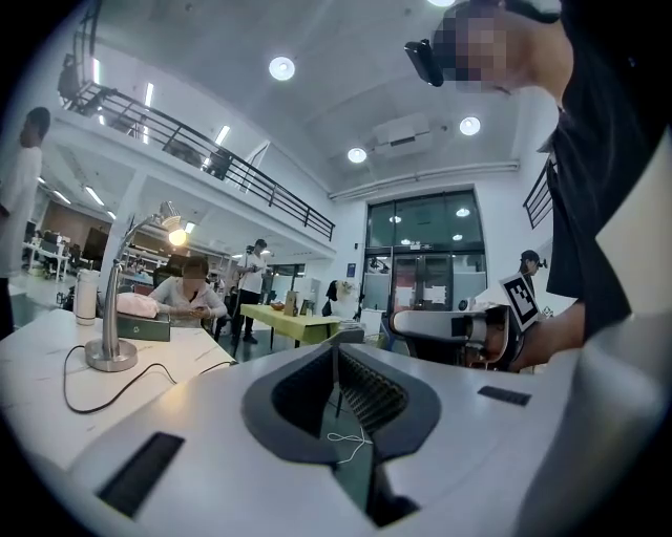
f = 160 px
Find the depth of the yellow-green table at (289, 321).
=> 1.39 metres
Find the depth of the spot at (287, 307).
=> 1.67 metres
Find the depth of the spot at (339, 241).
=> 5.57 metres
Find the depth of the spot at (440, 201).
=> 4.22 metres
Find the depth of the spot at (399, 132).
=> 2.97 metres
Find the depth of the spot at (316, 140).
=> 4.31 metres
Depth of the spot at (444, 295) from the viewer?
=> 3.65 metres
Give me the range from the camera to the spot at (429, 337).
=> 0.15 metres
